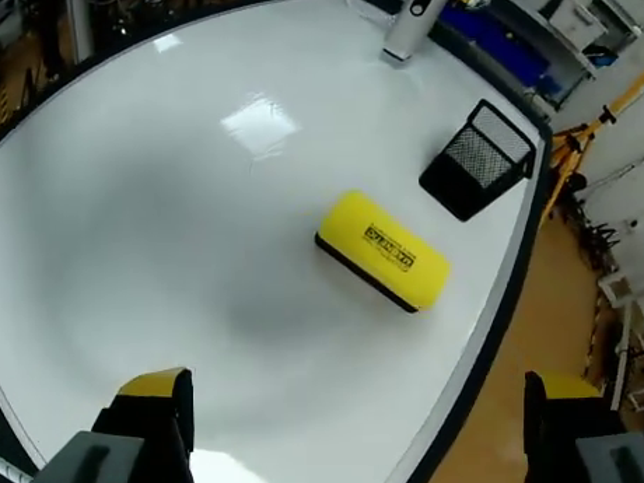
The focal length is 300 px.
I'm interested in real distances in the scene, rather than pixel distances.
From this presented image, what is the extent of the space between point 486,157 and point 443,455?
27.0 centimetres

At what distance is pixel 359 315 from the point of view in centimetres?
22.5

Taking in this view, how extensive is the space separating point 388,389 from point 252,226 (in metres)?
0.169

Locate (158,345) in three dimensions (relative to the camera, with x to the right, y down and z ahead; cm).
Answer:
(-11.9, 7.2, 17.9)

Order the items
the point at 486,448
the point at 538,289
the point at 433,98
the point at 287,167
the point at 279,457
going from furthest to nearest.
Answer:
the point at 538,289, the point at 486,448, the point at 433,98, the point at 287,167, the point at 279,457

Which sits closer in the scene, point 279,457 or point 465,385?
point 279,457

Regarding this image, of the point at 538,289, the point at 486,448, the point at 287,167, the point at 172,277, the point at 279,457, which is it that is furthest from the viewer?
the point at 538,289

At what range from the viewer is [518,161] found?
0.237m

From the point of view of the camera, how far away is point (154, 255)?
20.5 centimetres

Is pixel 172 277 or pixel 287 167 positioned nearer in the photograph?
pixel 172 277

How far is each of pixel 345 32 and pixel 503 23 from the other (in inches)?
73.41

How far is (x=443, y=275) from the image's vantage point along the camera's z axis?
227 mm

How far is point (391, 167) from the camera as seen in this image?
0.301 m

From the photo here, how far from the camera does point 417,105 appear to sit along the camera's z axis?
1.208 ft

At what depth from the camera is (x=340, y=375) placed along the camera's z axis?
0.202m

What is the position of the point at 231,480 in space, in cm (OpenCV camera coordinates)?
(-7.0, 16.5, 14.9)

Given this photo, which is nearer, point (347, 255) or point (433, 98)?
point (347, 255)

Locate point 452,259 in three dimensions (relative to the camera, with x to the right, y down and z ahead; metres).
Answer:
(0.129, 0.018, 0.271)

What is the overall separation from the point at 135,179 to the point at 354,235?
0.665 feet

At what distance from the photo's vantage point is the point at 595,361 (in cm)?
121.6

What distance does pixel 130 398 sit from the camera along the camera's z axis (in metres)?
0.065

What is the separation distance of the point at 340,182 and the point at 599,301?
243.0 centimetres

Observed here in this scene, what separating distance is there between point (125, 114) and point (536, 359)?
174.5cm
